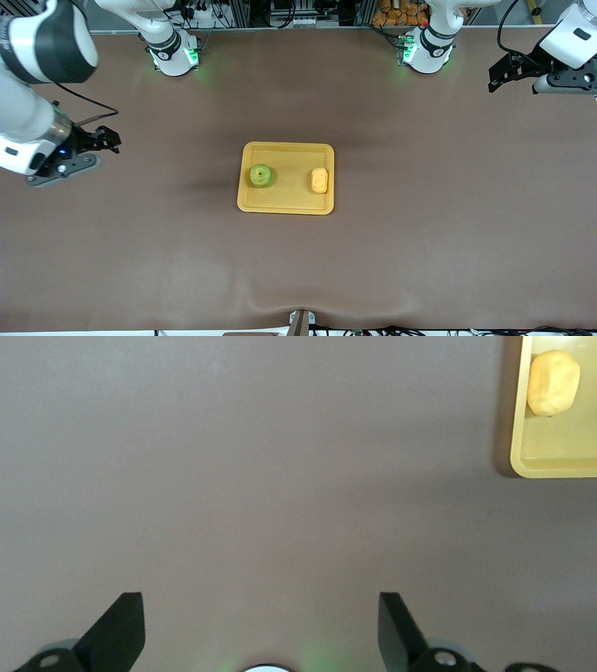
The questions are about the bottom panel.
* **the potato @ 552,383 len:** 93 millimetres
